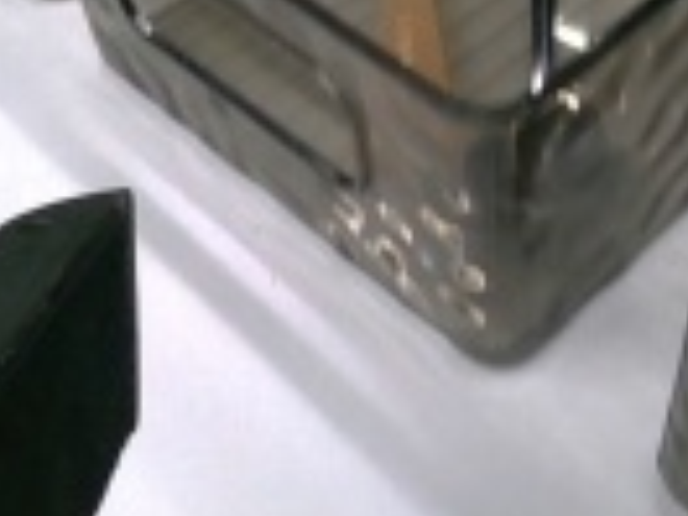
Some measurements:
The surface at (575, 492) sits 21.4 cm from the camera.
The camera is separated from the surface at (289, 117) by 28.3 cm.
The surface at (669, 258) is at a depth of 24.2 cm.
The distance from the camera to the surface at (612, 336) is 23.2 cm.
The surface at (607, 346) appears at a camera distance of 23.1 cm.
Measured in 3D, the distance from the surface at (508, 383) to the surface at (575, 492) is 2.6 cm.
